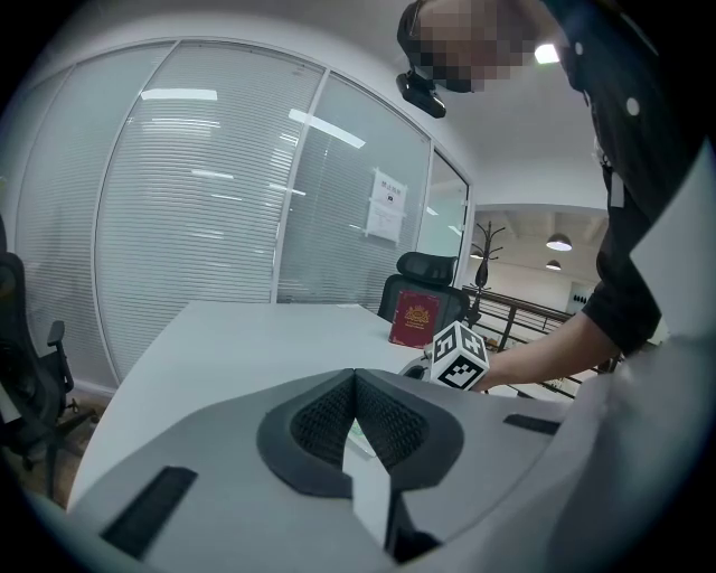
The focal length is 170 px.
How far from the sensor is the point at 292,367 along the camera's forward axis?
16.44 inches

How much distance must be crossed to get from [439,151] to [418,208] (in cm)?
75.7

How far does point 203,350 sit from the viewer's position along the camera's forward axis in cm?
36.7

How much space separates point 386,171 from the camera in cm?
107.1

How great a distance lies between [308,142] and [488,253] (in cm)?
186.7

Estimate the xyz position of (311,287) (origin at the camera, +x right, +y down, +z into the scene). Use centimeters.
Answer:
(-26.5, -0.6, 100.0)

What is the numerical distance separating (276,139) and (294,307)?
933 millimetres

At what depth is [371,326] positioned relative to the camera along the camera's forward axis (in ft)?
2.678

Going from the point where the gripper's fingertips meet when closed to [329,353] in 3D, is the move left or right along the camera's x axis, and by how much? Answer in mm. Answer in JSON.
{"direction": "left", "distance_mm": 93}

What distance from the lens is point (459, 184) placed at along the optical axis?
1651 millimetres

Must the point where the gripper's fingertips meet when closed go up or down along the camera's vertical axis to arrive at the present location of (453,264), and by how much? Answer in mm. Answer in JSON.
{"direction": "up", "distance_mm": 160}

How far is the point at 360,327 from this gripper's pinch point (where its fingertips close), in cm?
68.8

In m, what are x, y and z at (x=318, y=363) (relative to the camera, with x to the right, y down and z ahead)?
(-0.108, 0.218, 0.461)

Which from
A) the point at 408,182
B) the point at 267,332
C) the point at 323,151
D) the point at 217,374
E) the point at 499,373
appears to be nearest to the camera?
the point at 499,373

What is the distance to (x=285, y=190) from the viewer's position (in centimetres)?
79.0

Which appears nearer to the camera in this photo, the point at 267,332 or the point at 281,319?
the point at 267,332

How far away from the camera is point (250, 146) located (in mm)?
628

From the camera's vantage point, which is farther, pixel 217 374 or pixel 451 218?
pixel 451 218

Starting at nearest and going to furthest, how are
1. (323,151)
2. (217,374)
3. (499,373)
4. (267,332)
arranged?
(499,373) → (217,374) → (267,332) → (323,151)

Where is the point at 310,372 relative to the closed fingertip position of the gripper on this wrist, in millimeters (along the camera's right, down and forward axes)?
(-128, 172, 307)

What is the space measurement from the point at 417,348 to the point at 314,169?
1.059m

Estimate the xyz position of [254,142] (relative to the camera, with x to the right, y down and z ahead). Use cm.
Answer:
(-52.0, -75.1, 63.3)

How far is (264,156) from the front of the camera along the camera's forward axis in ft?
2.238

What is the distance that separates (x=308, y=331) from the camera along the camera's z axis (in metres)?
0.643

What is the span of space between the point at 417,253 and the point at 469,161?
74.98 inches

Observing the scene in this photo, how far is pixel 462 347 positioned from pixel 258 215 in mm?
960

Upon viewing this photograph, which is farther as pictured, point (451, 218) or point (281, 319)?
point (451, 218)
